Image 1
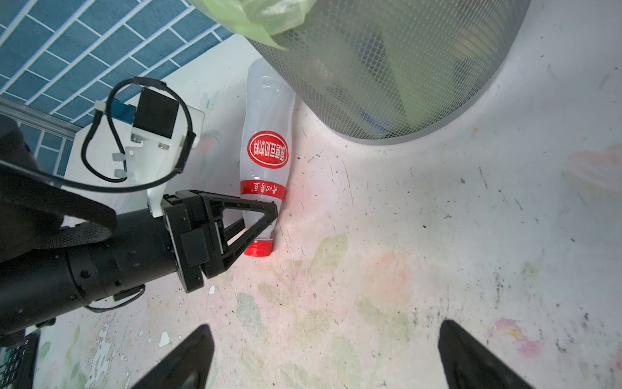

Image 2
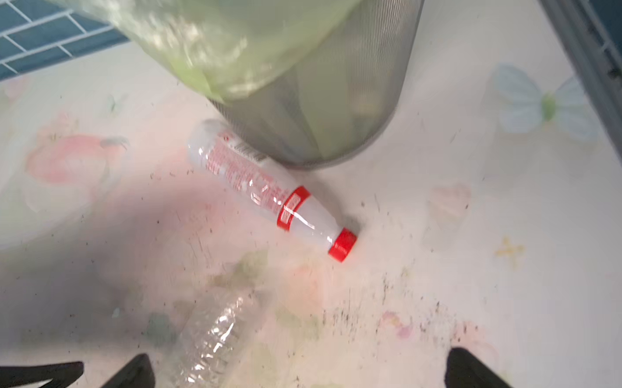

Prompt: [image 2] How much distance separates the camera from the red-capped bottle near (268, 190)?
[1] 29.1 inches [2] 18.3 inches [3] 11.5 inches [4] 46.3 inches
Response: [3]

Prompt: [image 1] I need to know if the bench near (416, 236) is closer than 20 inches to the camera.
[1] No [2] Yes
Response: [2]

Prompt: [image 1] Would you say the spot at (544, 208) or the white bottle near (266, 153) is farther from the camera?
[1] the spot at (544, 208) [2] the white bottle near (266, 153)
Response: [2]

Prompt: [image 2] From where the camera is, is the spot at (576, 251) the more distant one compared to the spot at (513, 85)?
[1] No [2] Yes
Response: [1]

